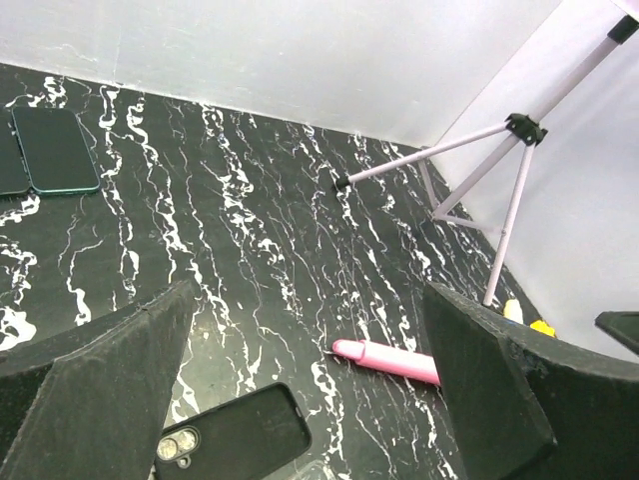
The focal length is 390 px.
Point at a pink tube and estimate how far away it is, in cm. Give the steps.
Location: (393, 360)
Edges: (384, 371), (390, 347)
Span in pixels = √((390 - 384)² + (371 - 347)²) = 25 px
Physical span ≈ 3.1 cm
Distance = focal length · physical span / span in pixels = 390 · 3.1 / 25 = 48.4 cm
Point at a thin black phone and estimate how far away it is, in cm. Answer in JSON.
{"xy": [16, 185], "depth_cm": 43.4}
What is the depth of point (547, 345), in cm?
8.6
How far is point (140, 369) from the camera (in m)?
0.104
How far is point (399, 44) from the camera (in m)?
0.771
